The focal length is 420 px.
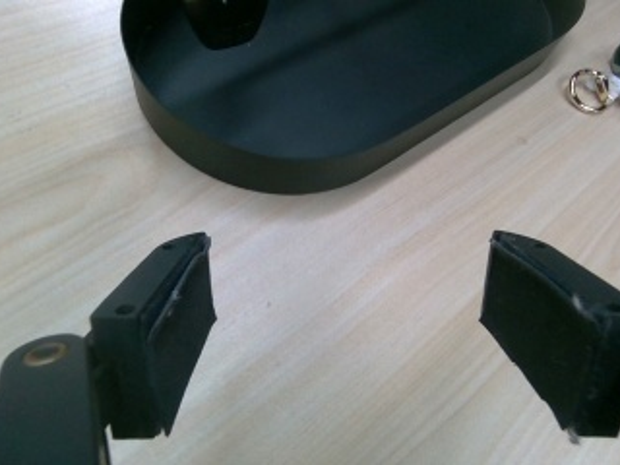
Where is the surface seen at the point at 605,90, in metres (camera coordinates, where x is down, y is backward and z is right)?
(-0.088, -0.259, 0.183)

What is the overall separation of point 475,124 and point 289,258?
0.446 feet

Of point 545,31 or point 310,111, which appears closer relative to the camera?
point 310,111

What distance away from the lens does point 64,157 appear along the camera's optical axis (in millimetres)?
183

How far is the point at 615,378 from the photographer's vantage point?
0.069m

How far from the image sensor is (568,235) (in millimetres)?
215

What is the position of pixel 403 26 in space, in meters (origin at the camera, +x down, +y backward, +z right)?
(-0.128, -0.260, 0.058)

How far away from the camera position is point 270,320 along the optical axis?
0.170 meters

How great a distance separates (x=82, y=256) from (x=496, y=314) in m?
0.152

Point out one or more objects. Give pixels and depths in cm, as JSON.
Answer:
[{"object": "tray wall", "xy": [305, 165], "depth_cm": 17.4}]

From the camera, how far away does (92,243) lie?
17.0 cm

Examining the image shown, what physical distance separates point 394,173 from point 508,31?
150 mm

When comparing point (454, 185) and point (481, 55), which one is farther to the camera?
point (481, 55)

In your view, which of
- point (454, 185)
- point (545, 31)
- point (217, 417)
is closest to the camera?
point (217, 417)

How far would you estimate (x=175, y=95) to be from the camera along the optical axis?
0.679ft

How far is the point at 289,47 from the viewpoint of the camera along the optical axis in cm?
23.5

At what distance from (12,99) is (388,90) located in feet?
0.613

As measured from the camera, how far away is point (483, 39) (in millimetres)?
268
